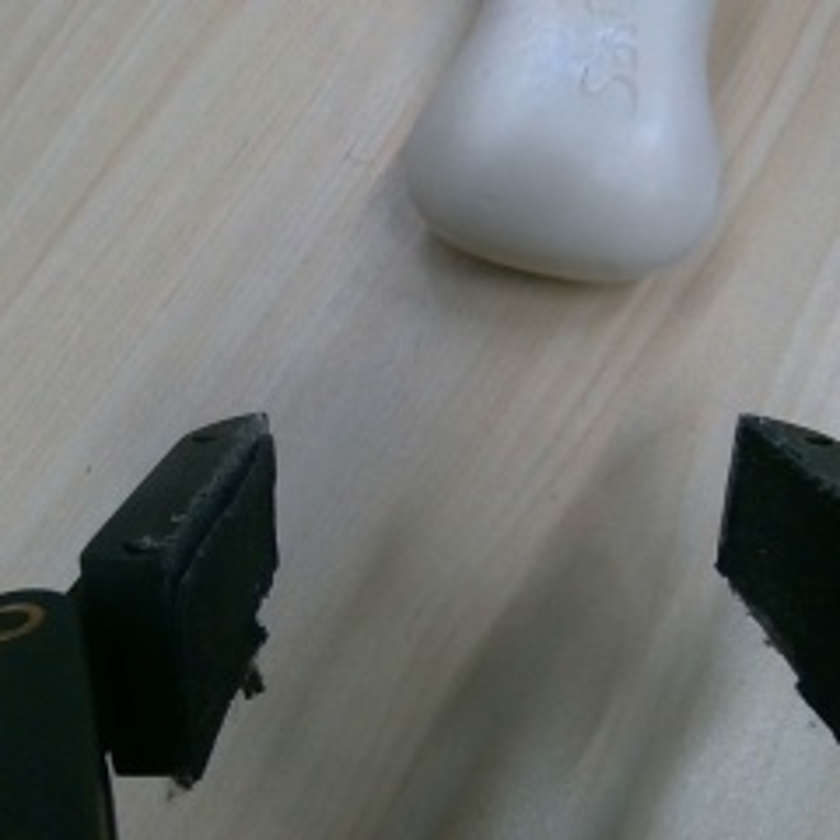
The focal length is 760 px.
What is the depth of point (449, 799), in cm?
12.5
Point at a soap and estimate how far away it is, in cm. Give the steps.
Location: (568, 134)
Opposite edges: (407, 141), (719, 141)
Apparent span = 719 - 407 = 312 px
Physical span ≈ 5.1 cm
Depth = focal length * physical span / apparent span = 760 * 5.1 / 312 = 12.4 cm
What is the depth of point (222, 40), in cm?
15.9
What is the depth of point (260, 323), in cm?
14.5
